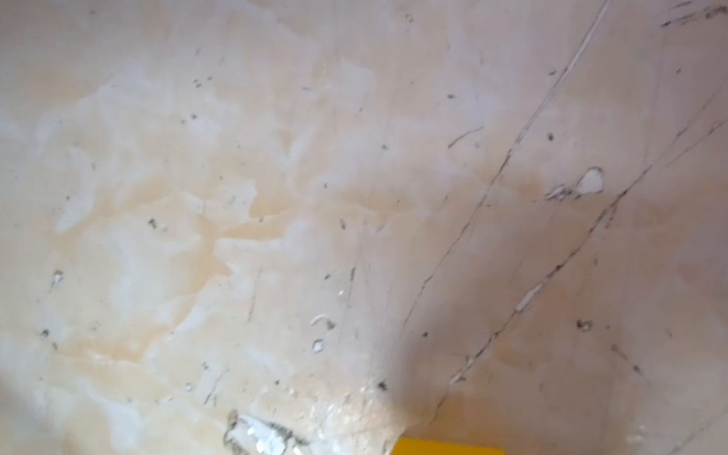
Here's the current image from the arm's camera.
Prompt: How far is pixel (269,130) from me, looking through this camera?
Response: 14.0 centimeters.

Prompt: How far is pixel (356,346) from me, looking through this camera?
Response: 13.1 centimeters.

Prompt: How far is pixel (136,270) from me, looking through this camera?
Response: 15.5 centimeters.

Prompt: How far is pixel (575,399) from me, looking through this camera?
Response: 11.1 centimeters.

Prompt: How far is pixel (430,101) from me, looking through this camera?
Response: 12.5 centimeters.

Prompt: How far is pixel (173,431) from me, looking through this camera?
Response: 15.1 centimeters.

